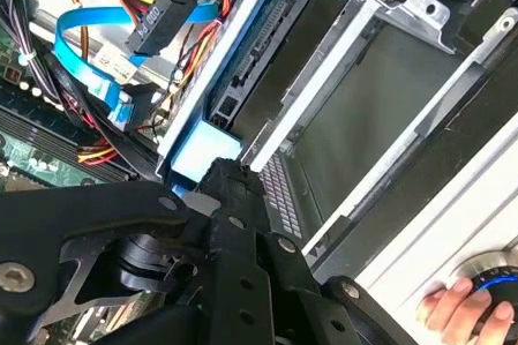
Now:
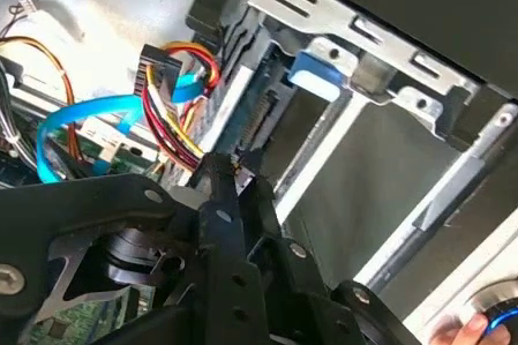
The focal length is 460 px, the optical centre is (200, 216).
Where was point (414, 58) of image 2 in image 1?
out of view
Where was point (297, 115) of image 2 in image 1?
[312, 16]
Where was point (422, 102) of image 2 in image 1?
[431, 7]
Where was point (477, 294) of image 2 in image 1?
[463, 264]
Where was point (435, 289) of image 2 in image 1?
[432, 198]
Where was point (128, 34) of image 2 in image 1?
out of view
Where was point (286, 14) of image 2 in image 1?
out of view
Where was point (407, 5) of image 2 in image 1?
out of view
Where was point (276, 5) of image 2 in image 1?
out of view
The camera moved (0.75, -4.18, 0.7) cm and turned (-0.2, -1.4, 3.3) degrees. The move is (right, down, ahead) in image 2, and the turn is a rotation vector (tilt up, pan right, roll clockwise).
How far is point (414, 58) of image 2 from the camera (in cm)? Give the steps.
Same point in image 1: out of view, so can't triangulate
Depth by eye: about 13.7 cm
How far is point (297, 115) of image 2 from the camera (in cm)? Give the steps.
Same point in image 1: (312, 16)
Lens distortion: small
With the camera's turn undone = (312, 16) rotated by (0.2, 1.4, -3.3) degrees = (312, 6)
Parallax in y = 6 - 115 = -109 px
Pixels from centre = 6 - 216 = -210 px
Depth = (focal length * move down - pixels from centre * move ahead) / parallax = (460 * (-4.18) - (-210) * 0.7) / (-109) = (-1922.8 - (-147)) / (-109) = -1775.8 / (-109) = 16.3 cm
